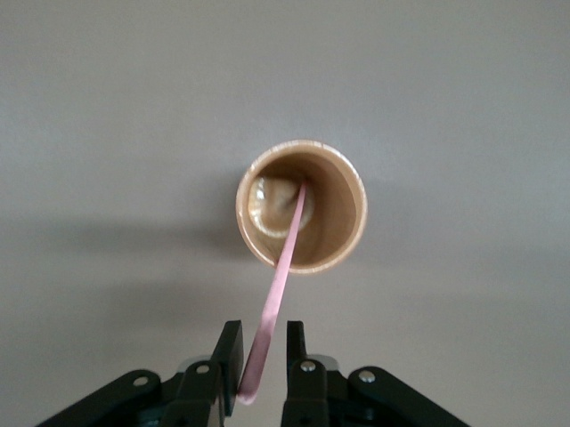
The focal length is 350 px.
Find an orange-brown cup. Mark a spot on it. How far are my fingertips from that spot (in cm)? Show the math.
Where the fingertips would meet: pixel (264, 340), depth: about 16.4 cm
Orange-brown cup: pixel (335, 211), depth: about 25.6 cm
Ahead = object depth - fingertip depth = 25.6 - 16.4 = 9.2 cm
Right of the fingertips: about 4.7 cm
Down from the fingertips: about -6.2 cm
Straight-line distance = sqrt(ahead^2 + right^2 + down^2) = sqrt(9.2^2 + 4.7^2 + (-6.2)^2) = 12.0 cm
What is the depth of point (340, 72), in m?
0.328
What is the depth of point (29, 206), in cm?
30.4
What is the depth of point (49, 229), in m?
0.308
